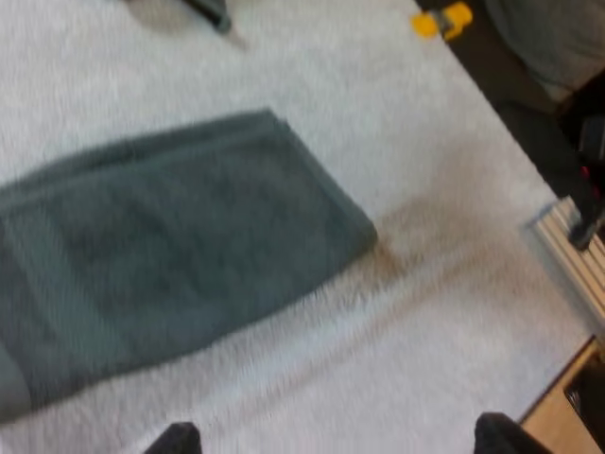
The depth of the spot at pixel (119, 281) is 33 cm.
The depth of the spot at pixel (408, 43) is 53 cm.
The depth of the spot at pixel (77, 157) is 34 cm.
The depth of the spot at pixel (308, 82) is 45 cm.
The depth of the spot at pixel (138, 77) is 38 cm.
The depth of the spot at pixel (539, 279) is 53 cm.
